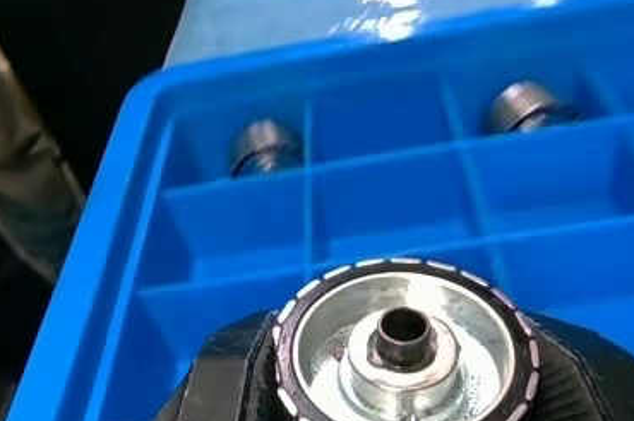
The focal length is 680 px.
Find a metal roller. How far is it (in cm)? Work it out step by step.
Pixel: (406, 361)
Edge pixels: (282, 408), (535, 390)
Apparent size = √((535 − 282)² + (408 − 390)²) = 254 px
Real size ≈ 3.0 cm
Depth = focal length × real size ÷ apparent size = 680 × 3.0 ÷ 254 = 8.0 cm
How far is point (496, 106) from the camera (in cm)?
24.5
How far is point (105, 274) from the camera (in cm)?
18.6
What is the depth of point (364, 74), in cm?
25.3
